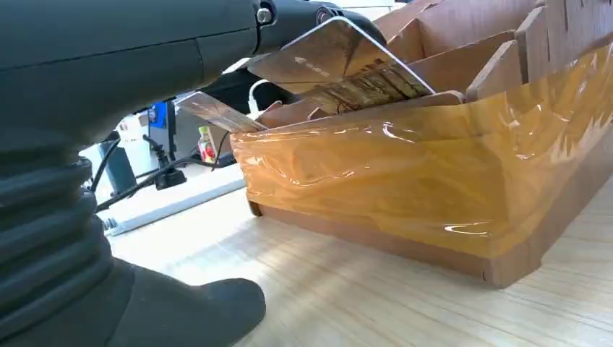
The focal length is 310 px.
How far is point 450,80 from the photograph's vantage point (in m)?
0.132

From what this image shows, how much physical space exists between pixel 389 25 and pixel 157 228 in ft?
0.933

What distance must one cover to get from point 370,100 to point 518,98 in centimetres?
5.3

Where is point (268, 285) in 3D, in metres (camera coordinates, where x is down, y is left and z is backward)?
(0.054, 0.023, -0.159)

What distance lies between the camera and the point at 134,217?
0.313m

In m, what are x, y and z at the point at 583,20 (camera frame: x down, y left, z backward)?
(-0.074, -0.126, -0.145)

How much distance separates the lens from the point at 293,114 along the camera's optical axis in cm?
23.2

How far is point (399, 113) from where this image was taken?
0.121m

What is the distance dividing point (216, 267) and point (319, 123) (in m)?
0.109

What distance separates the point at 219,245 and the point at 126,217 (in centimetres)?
14.9

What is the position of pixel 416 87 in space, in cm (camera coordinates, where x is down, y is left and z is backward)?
(-3.3, -3.7, -11.2)

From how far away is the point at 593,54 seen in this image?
15.4cm

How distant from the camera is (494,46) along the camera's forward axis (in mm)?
116

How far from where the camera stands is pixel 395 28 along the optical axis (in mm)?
266

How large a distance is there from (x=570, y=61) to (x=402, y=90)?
3.44 inches

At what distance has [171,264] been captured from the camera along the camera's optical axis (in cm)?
21.2

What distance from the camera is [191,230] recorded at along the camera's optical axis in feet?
0.897

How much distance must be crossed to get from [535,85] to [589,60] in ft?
0.213
